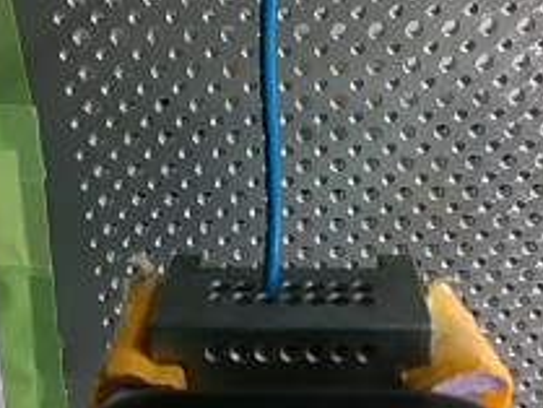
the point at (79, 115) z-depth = 44.7 centimetres.
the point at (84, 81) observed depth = 43.8 centimetres.
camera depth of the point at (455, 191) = 47.0 centimetres.
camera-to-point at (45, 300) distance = 50.7 centimetres.
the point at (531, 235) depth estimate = 48.4 centimetres.
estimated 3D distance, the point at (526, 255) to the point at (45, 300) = 30.8 centimetres.
